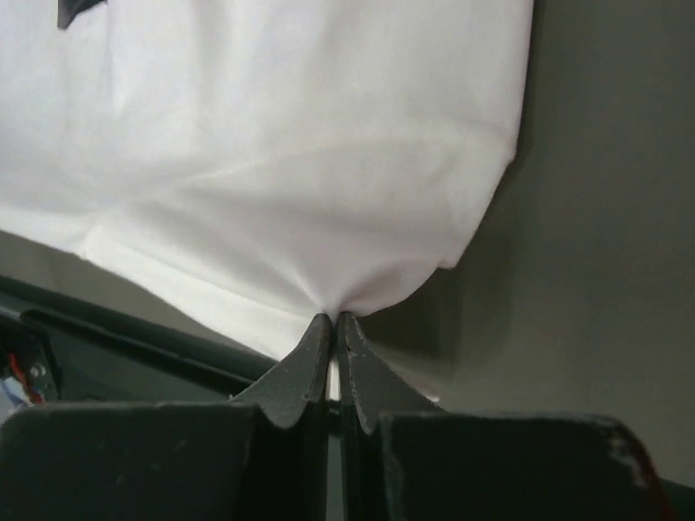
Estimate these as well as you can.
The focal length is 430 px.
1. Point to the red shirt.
not in the image
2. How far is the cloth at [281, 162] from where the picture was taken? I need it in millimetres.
187 mm
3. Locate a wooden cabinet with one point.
can't see any wooden cabinet
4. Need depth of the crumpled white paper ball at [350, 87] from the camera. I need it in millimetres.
no crumpled white paper ball in view
